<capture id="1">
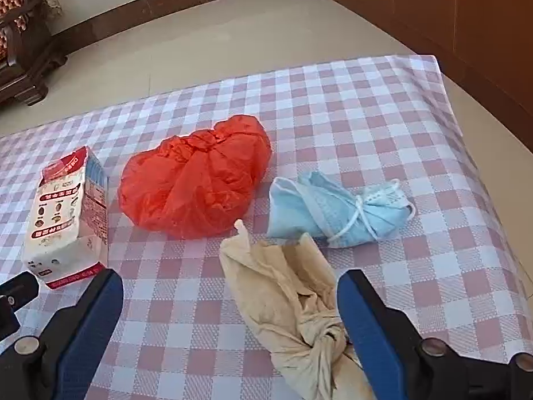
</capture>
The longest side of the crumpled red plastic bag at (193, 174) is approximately 9.3 cm.
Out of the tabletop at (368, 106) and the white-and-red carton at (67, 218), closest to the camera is the white-and-red carton.
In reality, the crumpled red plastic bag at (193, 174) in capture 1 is 6.2 cm wide.
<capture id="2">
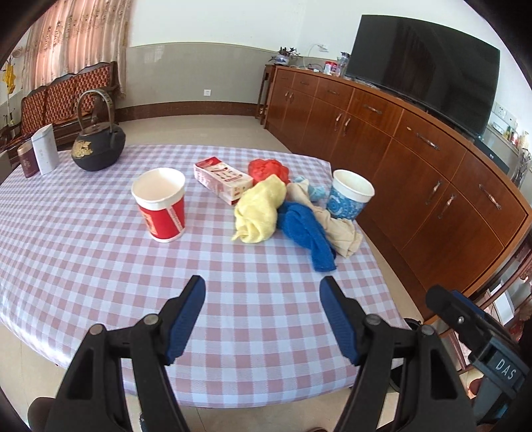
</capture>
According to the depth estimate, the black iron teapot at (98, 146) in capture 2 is 30.5 cm from the camera.
